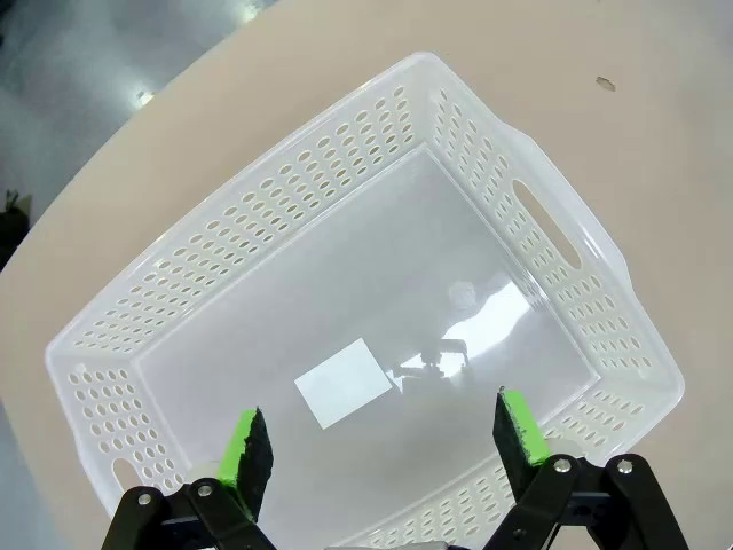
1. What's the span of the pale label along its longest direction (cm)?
5.0
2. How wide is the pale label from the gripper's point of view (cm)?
3.5
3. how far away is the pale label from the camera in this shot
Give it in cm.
24.1
